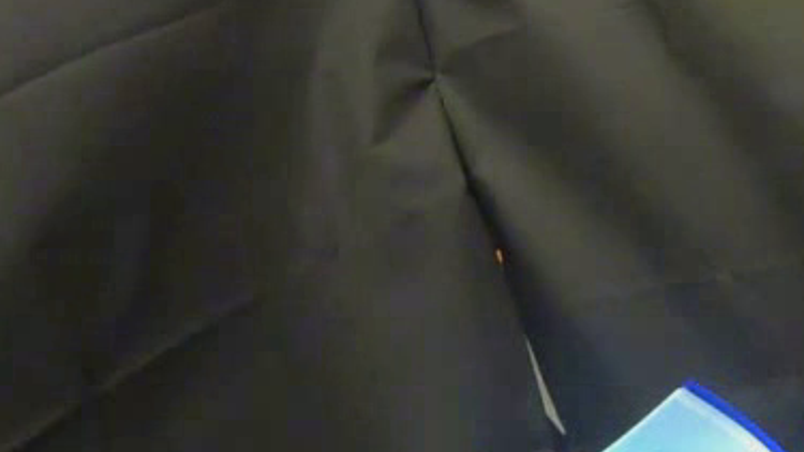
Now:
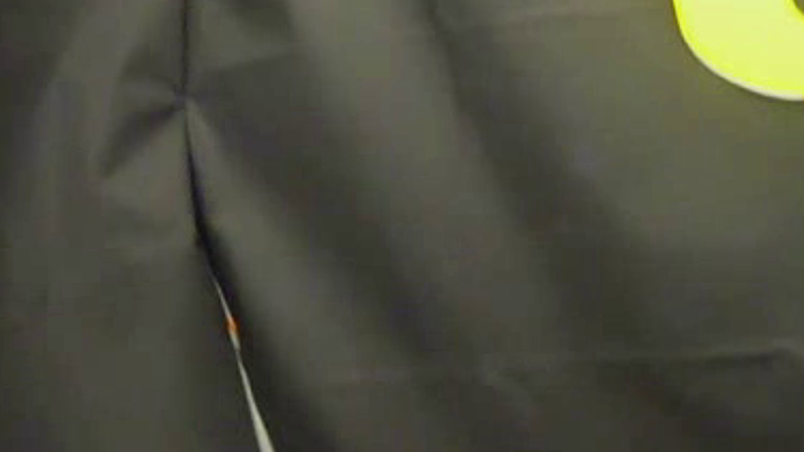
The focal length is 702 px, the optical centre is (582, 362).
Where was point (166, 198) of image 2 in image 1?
[434, 156]
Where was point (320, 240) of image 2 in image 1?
[572, 179]
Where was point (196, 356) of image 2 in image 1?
[474, 283]
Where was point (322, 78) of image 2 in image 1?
[551, 44]
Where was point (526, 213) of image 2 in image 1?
[744, 141]
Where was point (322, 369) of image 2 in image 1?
[585, 287]
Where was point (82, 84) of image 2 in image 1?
[338, 69]
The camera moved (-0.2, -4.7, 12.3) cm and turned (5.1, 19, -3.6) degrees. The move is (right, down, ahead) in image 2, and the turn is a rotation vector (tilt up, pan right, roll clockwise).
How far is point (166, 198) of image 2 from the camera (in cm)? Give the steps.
Same point in image 1: (434, 156)
Lens distortion: too large to triangulate
Depth ≈ 58.9 cm
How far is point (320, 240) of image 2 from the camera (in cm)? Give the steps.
Same point in image 1: (572, 179)
Lens distortion: too large to triangulate
Depth ≈ 66.1 cm
